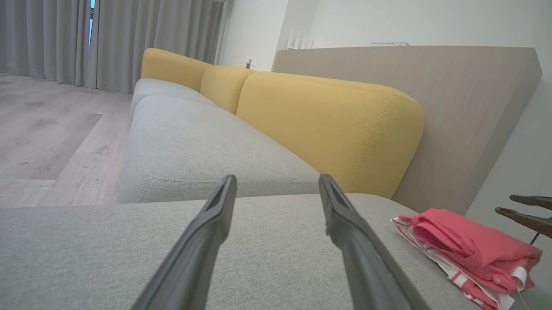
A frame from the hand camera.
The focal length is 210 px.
Input: If I'm looking through this camera, how far away is the point at (321,133), in cm?
Output: 79.2 cm.
Input: Tell me the distance from the viewpoint to the point at (329,291). Report lengths in cm.
Output: 19.7 cm.
Input: Estimate the true distance between the point at (370,163) and the point at (107,221). Report lengths in cm.
Output: 66.2 cm.
Input: please estimate depth for the point at (89,14)
Report lengths in cm.
Output: 235.2 cm.
